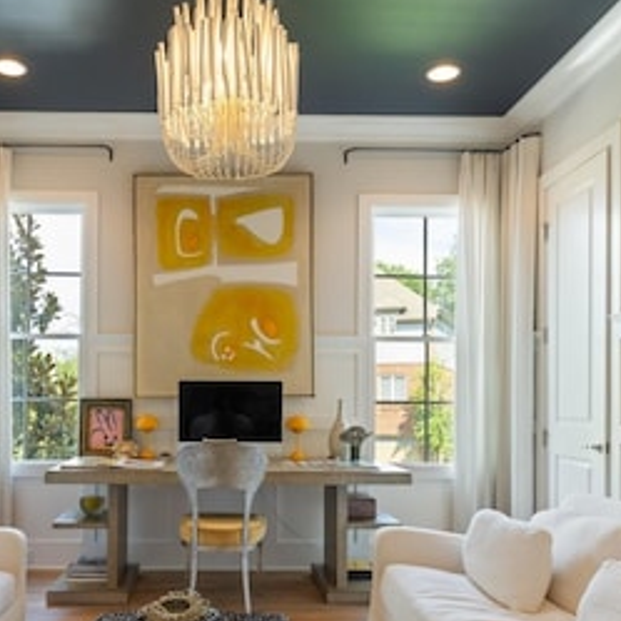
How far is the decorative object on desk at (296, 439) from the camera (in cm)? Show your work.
Edges: (299, 413), (293, 462)
Real size ≈ 31.6 cm
Size in the image = √((299 - 293)² + (462 - 413)²) = 49 px
Focal length ≈ 720 px
Distance from the camera = focal length × real size / size in the image = 720 × 31.6 / 49 = 464.3 cm
